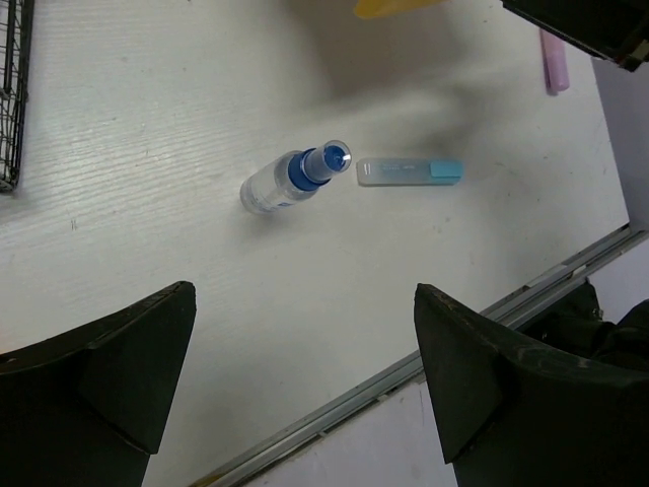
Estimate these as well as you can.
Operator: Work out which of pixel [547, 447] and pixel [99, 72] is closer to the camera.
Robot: pixel [547, 447]
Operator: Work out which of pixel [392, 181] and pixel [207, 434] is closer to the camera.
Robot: pixel [207, 434]
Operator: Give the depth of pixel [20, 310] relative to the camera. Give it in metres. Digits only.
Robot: 0.249
